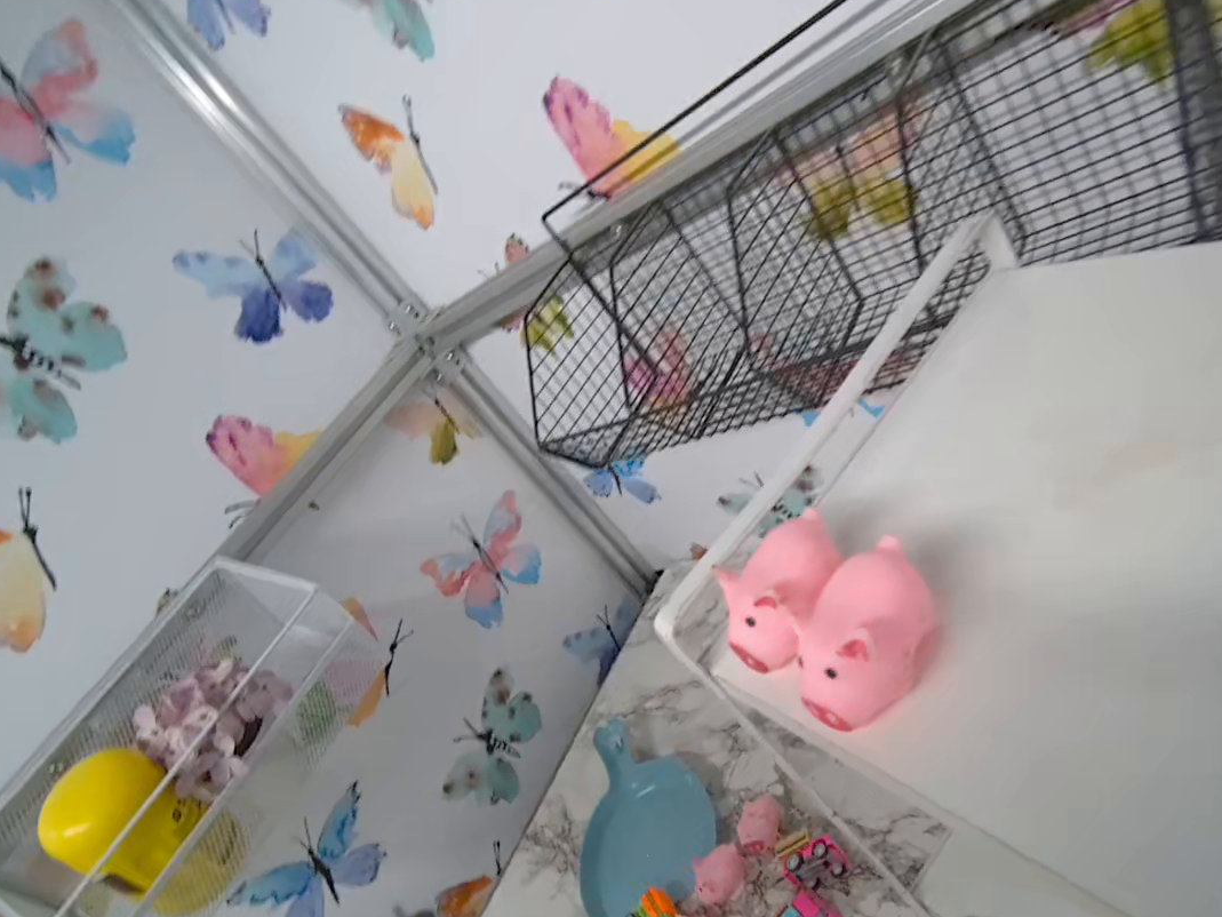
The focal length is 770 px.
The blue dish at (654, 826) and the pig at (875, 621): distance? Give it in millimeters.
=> About 557 mm.
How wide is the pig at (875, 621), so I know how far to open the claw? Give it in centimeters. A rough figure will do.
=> About 4 cm.
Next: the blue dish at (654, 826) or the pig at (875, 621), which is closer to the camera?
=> The pig.
